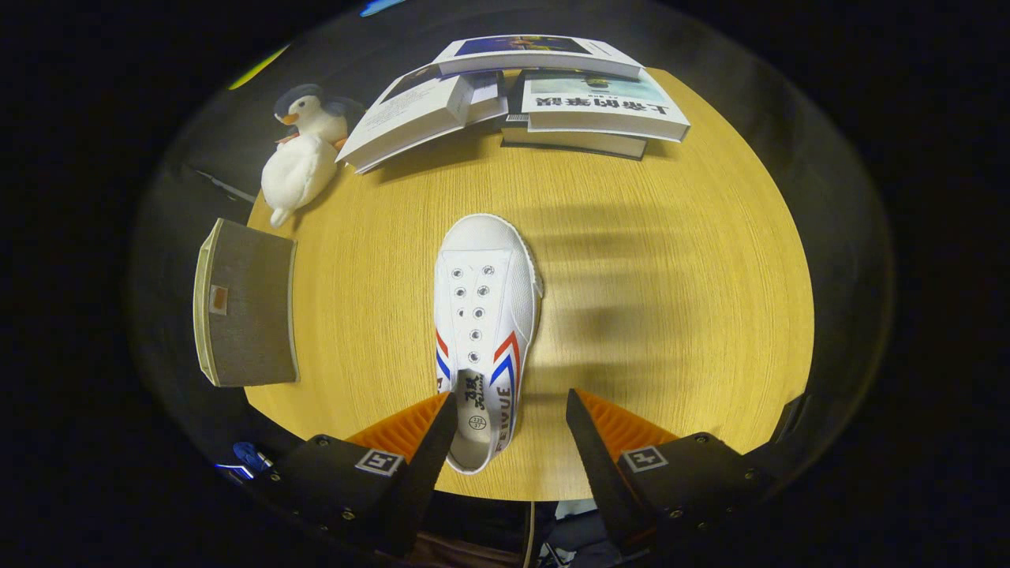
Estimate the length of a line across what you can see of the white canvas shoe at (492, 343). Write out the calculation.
Physical size ~ 6.9 cm
Edge pixels: (436, 343), (529, 343)
Apparent size = 529 - 436 = 93 px
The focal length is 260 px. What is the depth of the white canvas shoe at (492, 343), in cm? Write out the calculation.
Distance = focal length * physical size / apparent size = 260 * 6.9 / 93 = 19.3 cm
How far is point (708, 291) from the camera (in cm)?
19.1
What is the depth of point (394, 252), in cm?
27.2
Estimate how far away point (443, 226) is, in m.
0.262
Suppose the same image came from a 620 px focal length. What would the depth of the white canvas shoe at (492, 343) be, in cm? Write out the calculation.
Distance = focal length * physical size / apparent size = 620 * 6.9 / 93 = 46.0 cm
